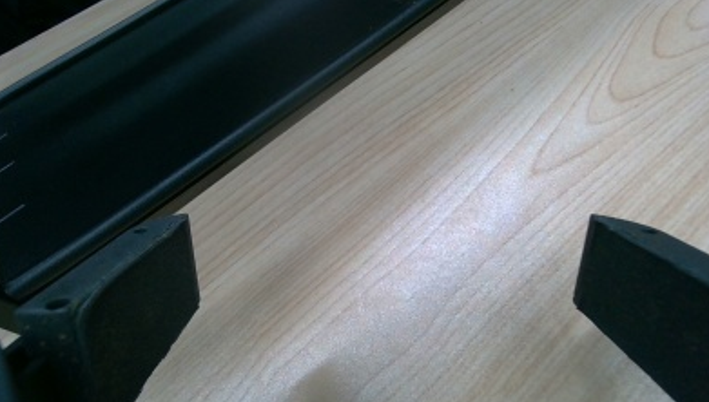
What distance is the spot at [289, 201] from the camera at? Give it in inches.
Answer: Approximately 7.8 inches.
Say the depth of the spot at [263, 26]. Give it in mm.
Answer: Roughly 280 millimetres.
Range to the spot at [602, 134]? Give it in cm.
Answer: 18.4 centimetres from the camera.
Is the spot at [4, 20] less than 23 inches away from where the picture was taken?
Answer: no
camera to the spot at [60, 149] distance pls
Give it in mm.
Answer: The depth is 243 millimetres.
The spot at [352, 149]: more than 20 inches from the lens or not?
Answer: no
